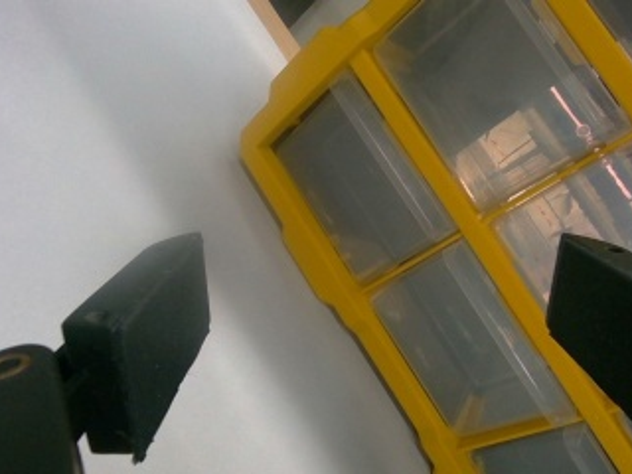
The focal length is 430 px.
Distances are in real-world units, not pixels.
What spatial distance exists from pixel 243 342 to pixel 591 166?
20.2cm

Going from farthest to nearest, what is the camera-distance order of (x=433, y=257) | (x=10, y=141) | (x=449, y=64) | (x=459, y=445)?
(x=459, y=445) > (x=433, y=257) > (x=449, y=64) > (x=10, y=141)

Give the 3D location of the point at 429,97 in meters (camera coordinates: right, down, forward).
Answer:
(0.064, -0.078, 0.237)

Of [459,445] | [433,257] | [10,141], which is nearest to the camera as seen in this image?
[10,141]

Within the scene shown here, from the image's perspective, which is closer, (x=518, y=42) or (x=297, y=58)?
(x=518, y=42)

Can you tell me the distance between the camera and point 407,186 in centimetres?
24.9

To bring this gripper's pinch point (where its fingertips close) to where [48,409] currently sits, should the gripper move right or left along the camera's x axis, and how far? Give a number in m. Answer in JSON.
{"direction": "left", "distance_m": 0.048}

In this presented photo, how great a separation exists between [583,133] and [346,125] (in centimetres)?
13.0

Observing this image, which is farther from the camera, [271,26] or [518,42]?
[271,26]

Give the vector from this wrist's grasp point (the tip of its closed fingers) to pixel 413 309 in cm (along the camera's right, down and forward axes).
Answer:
(4.9, 4.0, 16.3)

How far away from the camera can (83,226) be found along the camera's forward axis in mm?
209

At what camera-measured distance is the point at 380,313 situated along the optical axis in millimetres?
289

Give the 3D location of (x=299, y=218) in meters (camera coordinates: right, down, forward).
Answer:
(-0.011, -0.013, 0.292)

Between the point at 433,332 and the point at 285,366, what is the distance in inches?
3.79

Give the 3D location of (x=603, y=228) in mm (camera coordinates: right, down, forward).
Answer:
(146, -5, 209)

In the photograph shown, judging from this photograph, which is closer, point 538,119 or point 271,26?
point 538,119

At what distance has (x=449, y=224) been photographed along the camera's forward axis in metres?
0.24

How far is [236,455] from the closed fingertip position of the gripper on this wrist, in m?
0.14

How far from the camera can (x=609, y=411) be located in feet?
0.73

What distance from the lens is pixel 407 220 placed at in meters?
0.26

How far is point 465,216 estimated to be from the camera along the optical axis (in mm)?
237

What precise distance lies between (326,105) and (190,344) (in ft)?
0.69

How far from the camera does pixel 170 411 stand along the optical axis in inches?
7.65

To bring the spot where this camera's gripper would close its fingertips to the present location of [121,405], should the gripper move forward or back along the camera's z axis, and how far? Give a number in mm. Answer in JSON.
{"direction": "back", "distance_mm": 44}

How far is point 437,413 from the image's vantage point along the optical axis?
285 millimetres

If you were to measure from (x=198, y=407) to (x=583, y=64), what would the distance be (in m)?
0.24
